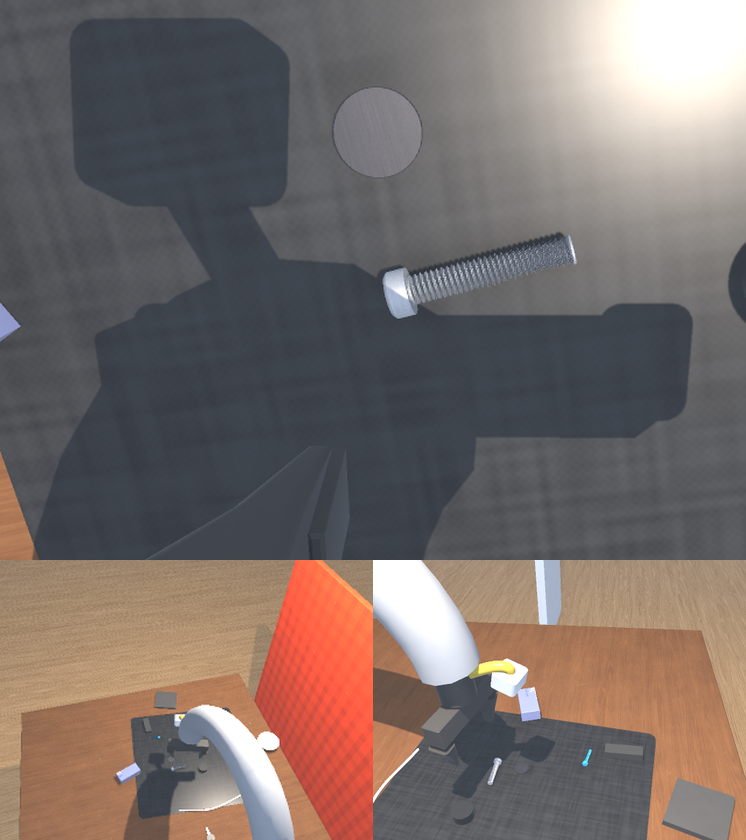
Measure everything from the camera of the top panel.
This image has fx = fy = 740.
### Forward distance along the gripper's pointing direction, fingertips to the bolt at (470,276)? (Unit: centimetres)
~8.4 cm.

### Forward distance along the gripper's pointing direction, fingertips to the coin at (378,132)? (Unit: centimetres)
~9.2 cm.

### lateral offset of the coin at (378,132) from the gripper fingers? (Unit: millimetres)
Left 43 mm.

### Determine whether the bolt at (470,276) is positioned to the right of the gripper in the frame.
No.

